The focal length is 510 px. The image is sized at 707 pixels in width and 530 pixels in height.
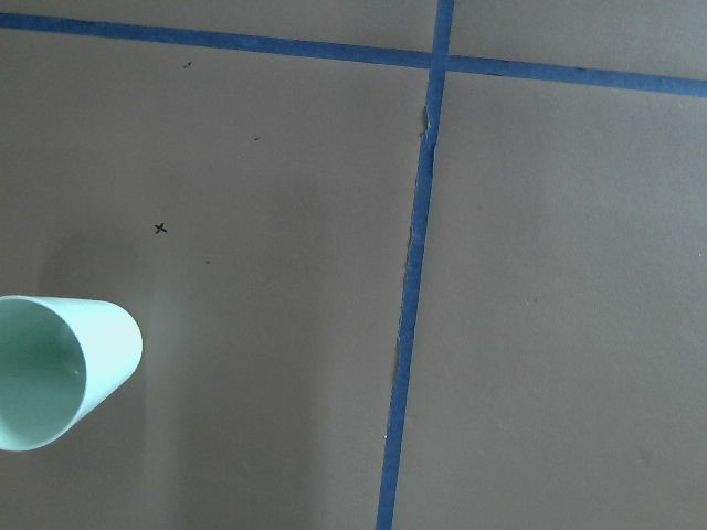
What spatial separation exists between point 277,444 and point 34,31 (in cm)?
31.2

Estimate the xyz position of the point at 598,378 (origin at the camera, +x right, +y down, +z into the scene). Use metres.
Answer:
(0.155, 0.073, 0.326)

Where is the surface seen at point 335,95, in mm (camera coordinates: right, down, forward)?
(-13, -107, 326)

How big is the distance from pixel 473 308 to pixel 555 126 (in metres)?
0.13

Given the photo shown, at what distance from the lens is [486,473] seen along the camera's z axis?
0.33 metres

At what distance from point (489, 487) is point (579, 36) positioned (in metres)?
0.29

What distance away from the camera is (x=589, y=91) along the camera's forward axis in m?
0.32

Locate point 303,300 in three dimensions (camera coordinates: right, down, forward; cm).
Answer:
(-3.3, 2.4, 32.9)

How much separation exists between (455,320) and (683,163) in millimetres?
174

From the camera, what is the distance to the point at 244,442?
0.33 m

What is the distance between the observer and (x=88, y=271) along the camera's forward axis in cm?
33.2

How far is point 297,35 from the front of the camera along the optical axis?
1.071 feet

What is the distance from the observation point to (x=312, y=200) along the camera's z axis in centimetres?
32.8

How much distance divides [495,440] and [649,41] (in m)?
0.27

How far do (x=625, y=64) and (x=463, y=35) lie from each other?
104 millimetres

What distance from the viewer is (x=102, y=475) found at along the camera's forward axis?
1.096 feet

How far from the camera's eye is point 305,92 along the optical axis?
1.072 feet

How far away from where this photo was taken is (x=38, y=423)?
27.2 cm
